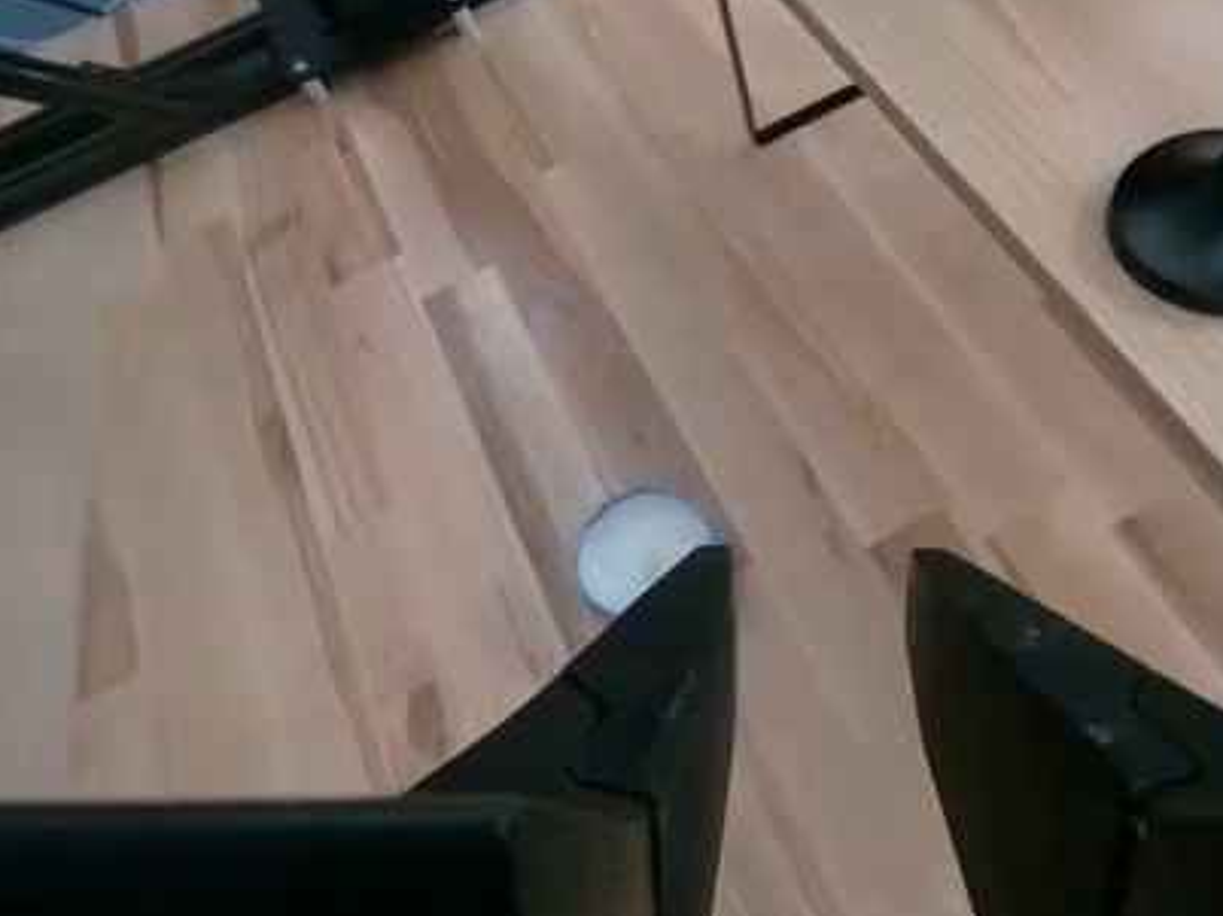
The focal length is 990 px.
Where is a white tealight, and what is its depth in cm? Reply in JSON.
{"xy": [646, 531], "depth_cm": 41.1}
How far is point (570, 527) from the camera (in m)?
0.45
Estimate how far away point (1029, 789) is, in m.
0.07
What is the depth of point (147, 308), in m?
0.57
